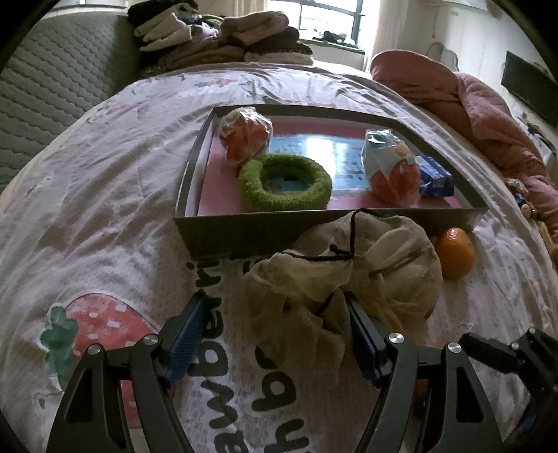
(1) Which of the spot at pixel 351,108 or the spot at pixel 273,281 is the shorter distance from the camera?
Solution: the spot at pixel 273,281
(2) Tell me how far into the scene the spot at pixel 264,102 sits, measured from the camera. A rough figure will do.
Solution: approx. 0.35 m
(3) What is the direct line distance between the spot at pixel 273,281 and the spot at pixel 264,102? A rough figure will do.
Solution: approx. 0.37 m
(4) How far away from the viewer does the spot at pixel 112,169 sit? A rough figure will do.
Solution: approx. 0.19 m
